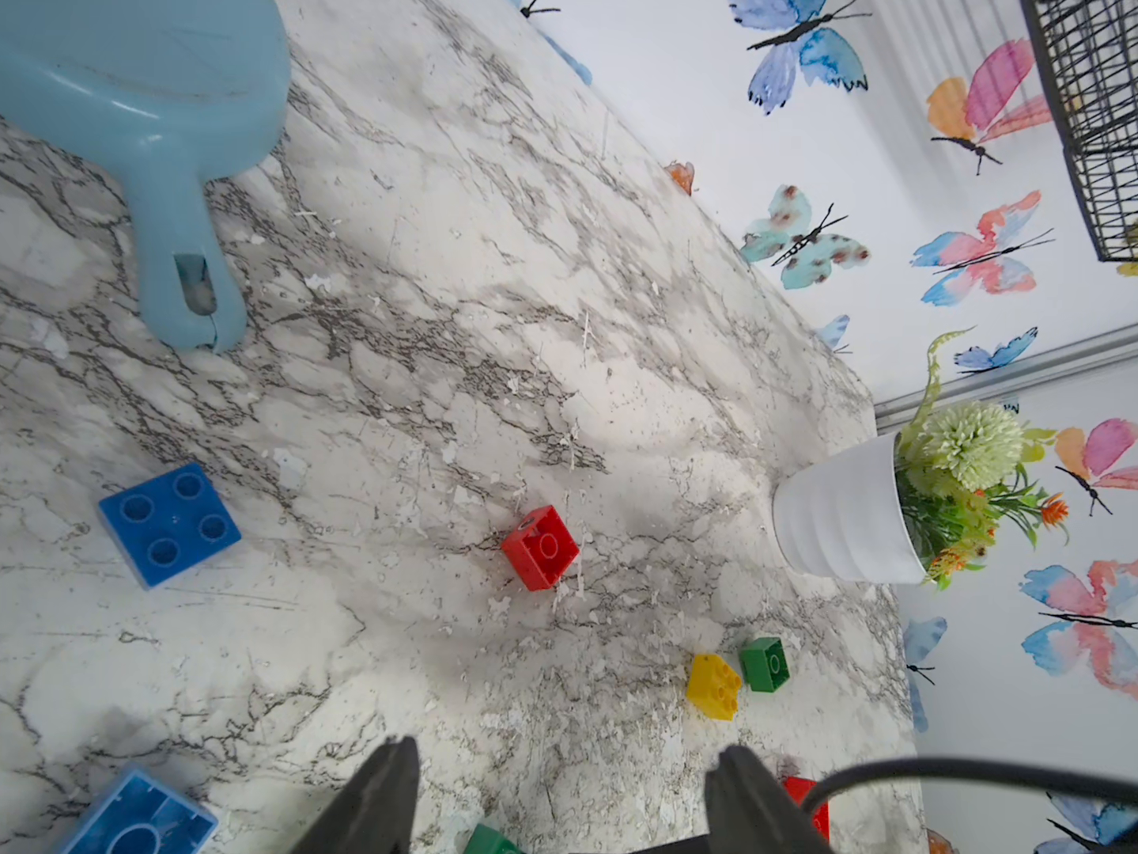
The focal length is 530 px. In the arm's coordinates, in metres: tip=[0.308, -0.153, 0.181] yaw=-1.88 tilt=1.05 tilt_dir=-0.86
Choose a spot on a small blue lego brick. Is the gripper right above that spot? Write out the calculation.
Small blue lego brick: at (168, 518)
Going straight down, the gripper lands at: (274, 718)
Error right in the picture ≈ -0.052 m
Error up in the picture ≈ 0.063 m
Picture right, in the arm's axes = (cos(yaw), sin(yaw)) = (cos(-1.88), sin(-1.88)) = (-0.304, -0.953)
Picture up, in the arm's axes = (-sin(yaw), cos(yaw)) = (0.953, -0.304)
Move = error right × picture right + error up × picture up = -0.052 × (-0.304, -0.953) + 0.063 × (0.953, -0.304) = (0.076, 0.030) m
New position = tip + move = (0.308, -0.153) + (0.076, 0.030) = (0.384, -0.123) m
Distance to move = √(0.076² + 0.030²) = 0.082 m
Lined up (within 0.02 m)? 0.082 ≥ 0.02, so no
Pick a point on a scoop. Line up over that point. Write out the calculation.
Scoop: at (137, 70)
Going straight down, the gripper lands at: (274, 718)
Error right in the picture ≈ -0.097 m
Error up in the picture ≈ 0.217 m
Picture right, in the arm's axes = (cos(yaw), sin(yaw)) = (cos(-1.88), sin(-1.88)) = (-0.304, -0.953)
Picture up, in the arm's axes = (-sin(yaw), cos(yaw)) = (0.953, -0.304)
Move = error right × picture right + error up × picture up = -0.097 × (-0.304, -0.953) + 0.217 × (0.953, -0.304) = (0.236, 0.026) m
New position = tip + move = (0.308, -0.153) + (0.236, 0.026) = (0.544, -0.127) m
Distance to move = √(0.236² + 0.026²) = 0.237 m
Lined up to begin with (within 0.02 m)? 0.237 ≥ 0.02, so no
